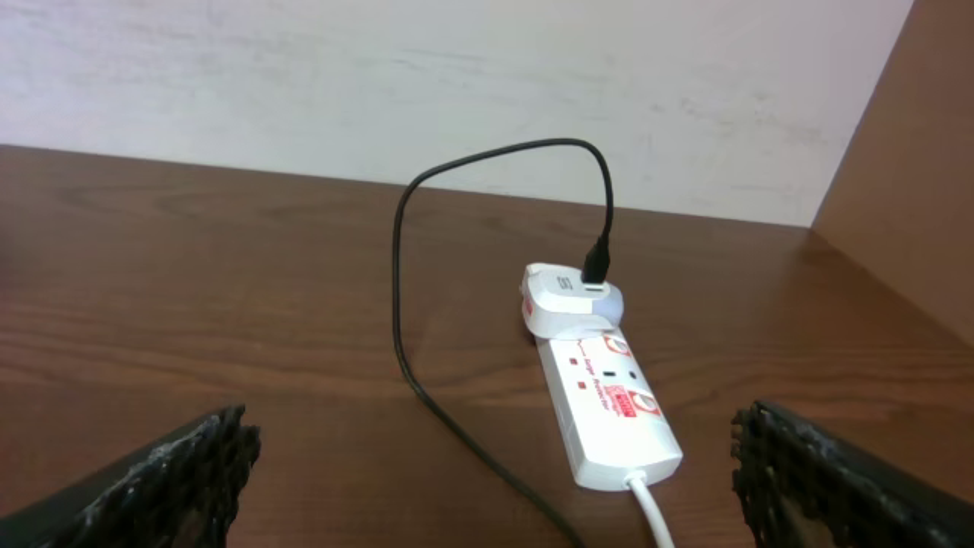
> Give me the fingertip distance to the white adapter @ column 569, row 309. Report lengths in inches. Round it.
11 inches
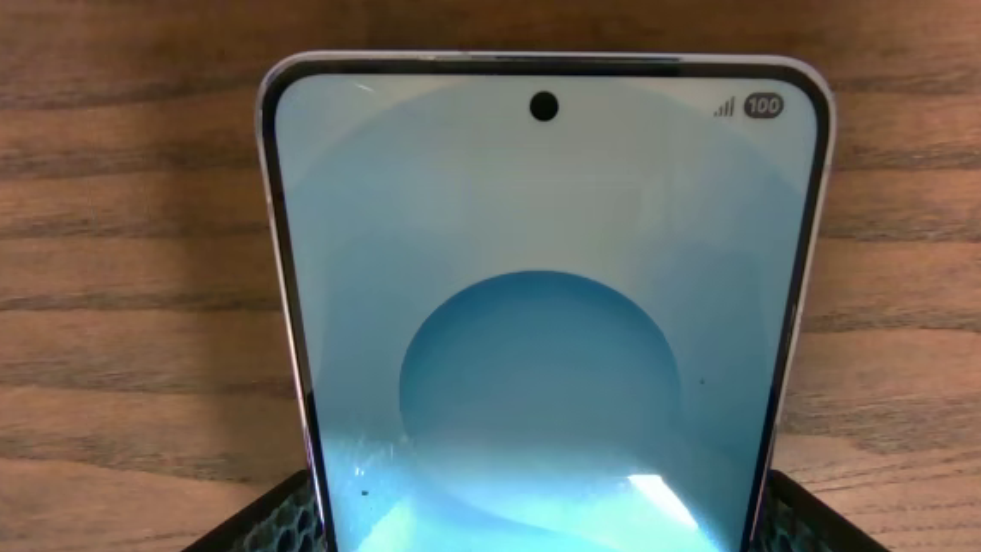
> Give me the fingertip distance to the phone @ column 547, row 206. Report lengths in inches. Round it.
2 inches
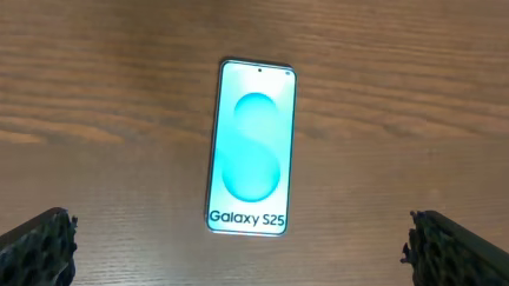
> Give me the fingertip distance to the phone. Report lengths in inches. Round it.
9 inches
